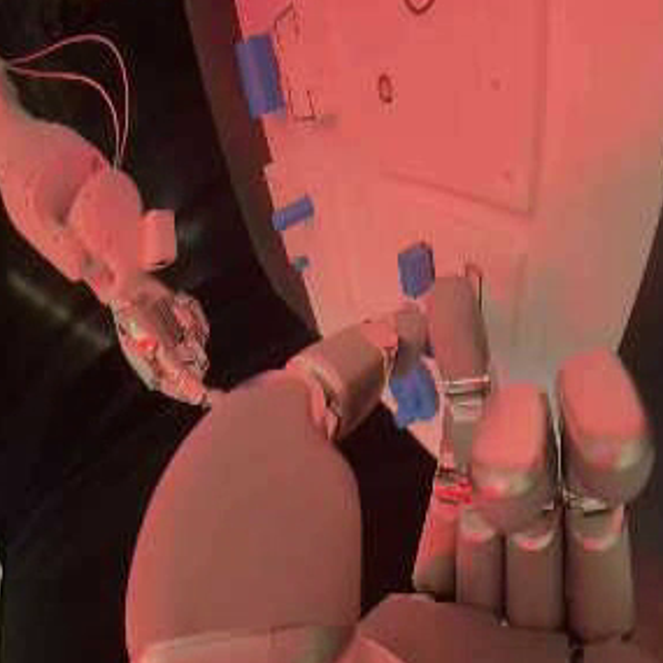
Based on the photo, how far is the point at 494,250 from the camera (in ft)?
0.449

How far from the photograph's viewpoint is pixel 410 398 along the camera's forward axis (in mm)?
254

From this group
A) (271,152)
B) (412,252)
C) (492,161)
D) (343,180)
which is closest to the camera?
(492,161)

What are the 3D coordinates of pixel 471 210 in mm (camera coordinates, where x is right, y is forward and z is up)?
(63, 140, 49)

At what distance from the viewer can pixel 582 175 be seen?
86 millimetres

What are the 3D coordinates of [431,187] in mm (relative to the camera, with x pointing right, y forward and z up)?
(49, 156, 62)

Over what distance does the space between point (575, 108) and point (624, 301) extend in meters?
0.060

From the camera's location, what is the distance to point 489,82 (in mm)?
102

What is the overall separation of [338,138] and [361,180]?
33 millimetres

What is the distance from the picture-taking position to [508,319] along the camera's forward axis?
14.6cm

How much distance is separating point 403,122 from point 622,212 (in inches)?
4.35

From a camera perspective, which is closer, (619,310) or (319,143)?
(619,310)

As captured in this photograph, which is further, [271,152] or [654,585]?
[271,152]

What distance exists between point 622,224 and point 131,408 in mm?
1347

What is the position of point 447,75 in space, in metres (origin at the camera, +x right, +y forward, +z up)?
(0.043, 0.117, 0.090)

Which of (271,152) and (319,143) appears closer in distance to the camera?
(319,143)

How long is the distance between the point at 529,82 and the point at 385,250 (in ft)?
0.472

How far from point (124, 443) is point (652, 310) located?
131.3 cm

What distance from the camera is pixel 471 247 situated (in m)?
0.150

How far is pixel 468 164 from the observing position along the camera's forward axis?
12.8 cm

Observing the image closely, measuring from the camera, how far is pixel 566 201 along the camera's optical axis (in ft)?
0.314

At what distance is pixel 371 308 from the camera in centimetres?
29.1

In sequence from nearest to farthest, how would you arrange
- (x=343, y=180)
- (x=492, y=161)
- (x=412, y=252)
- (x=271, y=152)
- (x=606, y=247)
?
(x=606, y=247)
(x=492, y=161)
(x=412, y=252)
(x=343, y=180)
(x=271, y=152)
